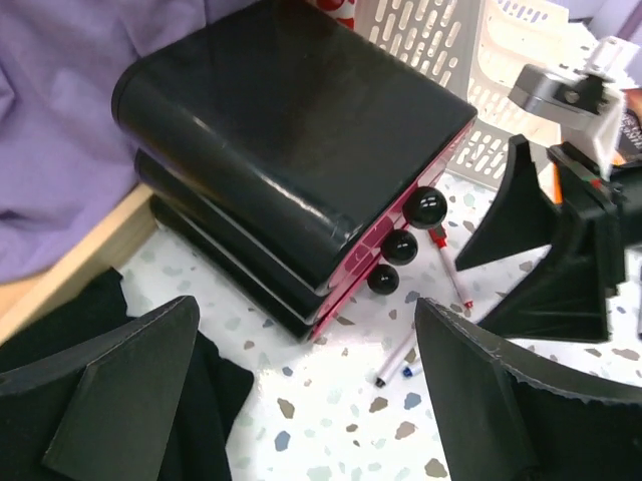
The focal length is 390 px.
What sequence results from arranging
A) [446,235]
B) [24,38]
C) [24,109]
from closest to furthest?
[24,38] → [24,109] → [446,235]

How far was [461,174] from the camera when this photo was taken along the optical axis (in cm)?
49.6

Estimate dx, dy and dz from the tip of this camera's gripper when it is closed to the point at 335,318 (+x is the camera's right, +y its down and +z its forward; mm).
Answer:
(16, 48, 233)

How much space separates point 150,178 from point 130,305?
12.4 cm

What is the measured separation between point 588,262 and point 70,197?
416 millimetres

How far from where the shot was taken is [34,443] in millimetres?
65

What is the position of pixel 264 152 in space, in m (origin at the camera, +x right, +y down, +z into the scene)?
(-0.038, -0.055, 0.236)

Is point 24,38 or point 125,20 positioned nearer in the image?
point 125,20

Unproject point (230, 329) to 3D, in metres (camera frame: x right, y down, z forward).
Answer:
(-0.090, 0.079, 0.361)

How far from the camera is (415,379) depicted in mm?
364

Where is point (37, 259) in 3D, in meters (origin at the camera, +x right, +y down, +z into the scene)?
(-0.261, 0.014, 0.349)

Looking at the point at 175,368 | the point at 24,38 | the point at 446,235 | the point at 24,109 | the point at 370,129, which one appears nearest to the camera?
the point at 175,368

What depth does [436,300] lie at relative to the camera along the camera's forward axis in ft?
1.34

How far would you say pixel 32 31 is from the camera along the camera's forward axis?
0.921 feet

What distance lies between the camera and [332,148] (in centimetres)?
24.4

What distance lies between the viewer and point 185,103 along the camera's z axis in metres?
0.24

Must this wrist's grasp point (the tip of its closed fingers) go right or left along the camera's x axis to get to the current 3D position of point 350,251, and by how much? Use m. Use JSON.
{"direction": "right", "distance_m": 0.021}

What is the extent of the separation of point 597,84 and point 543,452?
21.9 centimetres

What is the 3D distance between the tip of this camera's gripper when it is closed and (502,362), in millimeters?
78

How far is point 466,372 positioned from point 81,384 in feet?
0.28

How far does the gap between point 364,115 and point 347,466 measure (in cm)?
27.6

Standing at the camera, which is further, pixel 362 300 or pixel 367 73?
pixel 362 300

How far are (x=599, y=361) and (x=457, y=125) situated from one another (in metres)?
0.31

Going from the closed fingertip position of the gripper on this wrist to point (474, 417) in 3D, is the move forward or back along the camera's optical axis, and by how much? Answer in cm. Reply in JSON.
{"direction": "back", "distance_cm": 5.5}

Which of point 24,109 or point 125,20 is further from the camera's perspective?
point 24,109

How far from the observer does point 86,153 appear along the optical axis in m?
0.35

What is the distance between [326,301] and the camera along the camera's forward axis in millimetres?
280
